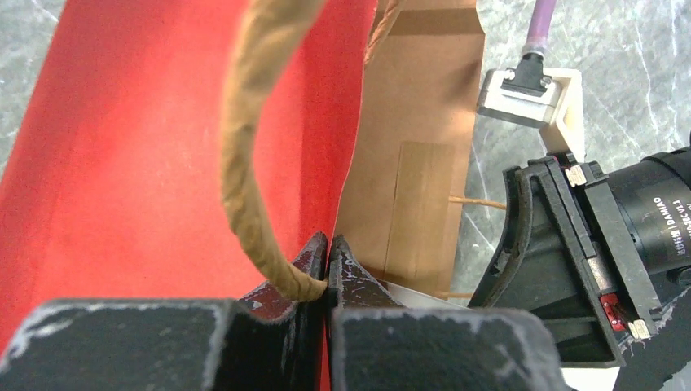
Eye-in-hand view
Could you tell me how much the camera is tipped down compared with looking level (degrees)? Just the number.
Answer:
78
